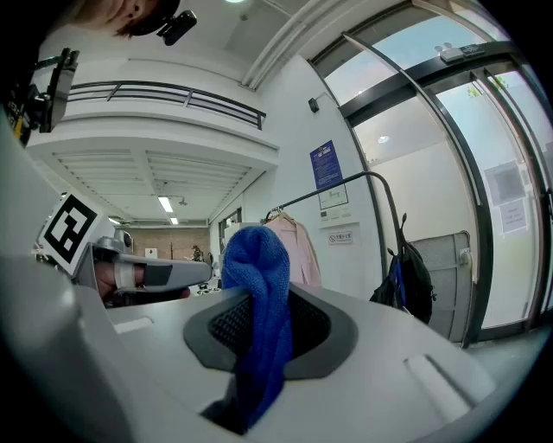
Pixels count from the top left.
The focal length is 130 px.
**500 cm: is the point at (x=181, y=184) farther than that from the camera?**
Nope

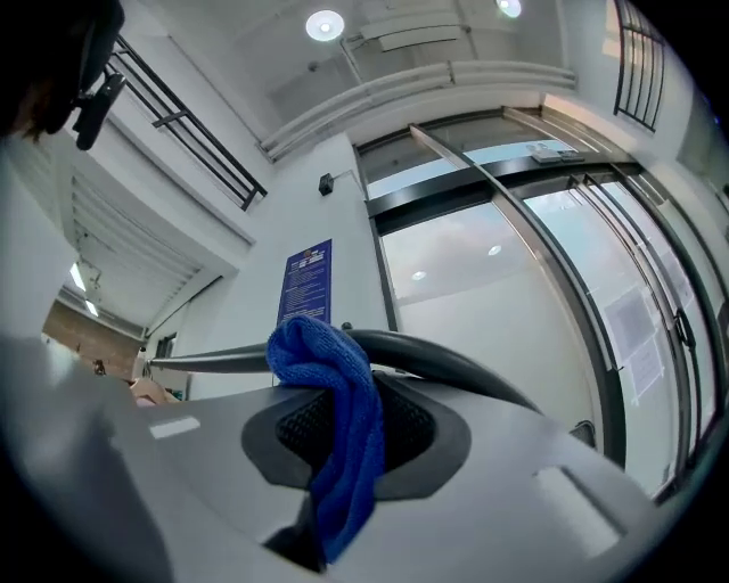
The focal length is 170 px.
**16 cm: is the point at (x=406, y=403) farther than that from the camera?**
Nope

